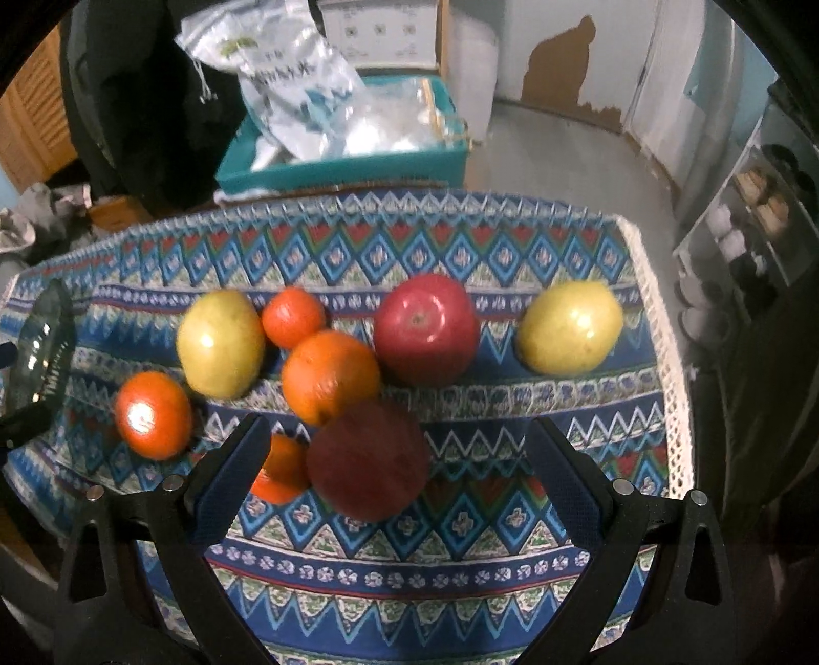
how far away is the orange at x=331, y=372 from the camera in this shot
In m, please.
I'd say 0.178 meters.

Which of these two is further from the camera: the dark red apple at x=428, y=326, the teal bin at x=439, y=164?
It would be the teal bin.

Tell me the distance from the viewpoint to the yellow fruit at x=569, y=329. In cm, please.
Around 17.6 centimeters.

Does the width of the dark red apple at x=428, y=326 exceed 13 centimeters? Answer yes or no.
no

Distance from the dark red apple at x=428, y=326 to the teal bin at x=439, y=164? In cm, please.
That's roughly 28.7 centimeters.

